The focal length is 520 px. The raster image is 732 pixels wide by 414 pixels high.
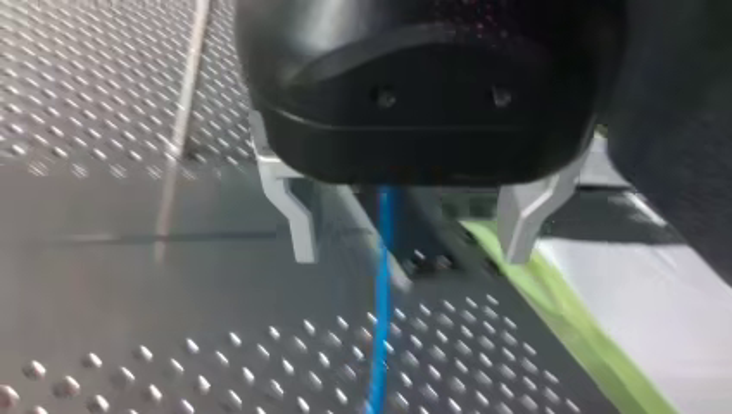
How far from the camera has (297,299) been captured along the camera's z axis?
0.287 meters

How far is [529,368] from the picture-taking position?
12.48 inches

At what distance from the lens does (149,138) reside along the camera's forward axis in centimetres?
34.1

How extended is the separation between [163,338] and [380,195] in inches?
7.71

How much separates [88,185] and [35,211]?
0.033 meters

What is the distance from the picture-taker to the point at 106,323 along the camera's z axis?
0.763ft

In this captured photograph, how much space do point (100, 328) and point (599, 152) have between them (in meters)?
0.632

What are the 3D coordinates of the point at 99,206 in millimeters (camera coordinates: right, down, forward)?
(-146, -9, 282)

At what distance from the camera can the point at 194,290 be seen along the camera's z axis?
0.265 m

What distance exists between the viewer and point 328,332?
27.8 cm

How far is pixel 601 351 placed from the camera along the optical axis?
0.357 m

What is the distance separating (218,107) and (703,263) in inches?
19.45

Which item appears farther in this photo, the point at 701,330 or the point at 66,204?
the point at 701,330

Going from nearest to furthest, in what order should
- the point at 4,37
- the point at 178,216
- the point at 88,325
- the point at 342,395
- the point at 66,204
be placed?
1. the point at 88,325
2. the point at 342,395
3. the point at 66,204
4. the point at 178,216
5. the point at 4,37

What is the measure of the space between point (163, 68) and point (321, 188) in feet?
0.536

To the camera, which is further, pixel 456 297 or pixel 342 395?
pixel 456 297

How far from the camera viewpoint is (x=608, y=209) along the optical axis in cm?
55.6

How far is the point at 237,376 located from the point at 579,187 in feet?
1.498

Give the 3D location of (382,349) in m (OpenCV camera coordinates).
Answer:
(0.006, 0.068, 0.282)

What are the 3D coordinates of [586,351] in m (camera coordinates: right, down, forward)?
(0.143, 0.085, 0.351)

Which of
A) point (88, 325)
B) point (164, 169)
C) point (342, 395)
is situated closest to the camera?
point (88, 325)

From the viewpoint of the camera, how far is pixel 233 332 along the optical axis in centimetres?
25.5

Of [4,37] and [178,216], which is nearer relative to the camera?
[178,216]
